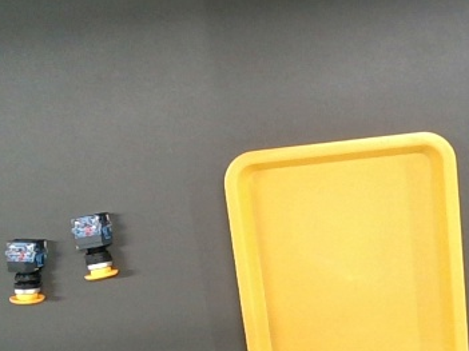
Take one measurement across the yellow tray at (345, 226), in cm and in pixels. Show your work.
Actual span ≈ 26.4 cm
Opposite edges: (239, 288), (461, 266)
Span in the image = √((461 − 239)² + (288 − 266)²) = 223 px
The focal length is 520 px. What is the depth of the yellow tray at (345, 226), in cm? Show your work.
Depth = focal length × actual span ÷ span in the image = 520 × 26.4 ÷ 223 = 61.6 cm
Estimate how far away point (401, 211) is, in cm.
62.2
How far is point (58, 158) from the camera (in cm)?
63.3
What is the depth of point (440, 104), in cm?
60.0
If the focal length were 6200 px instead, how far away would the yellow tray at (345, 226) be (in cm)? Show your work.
Depth = focal length × actual span ÷ span in the image = 6200 × 26.4 ÷ 223 = 734.0 cm
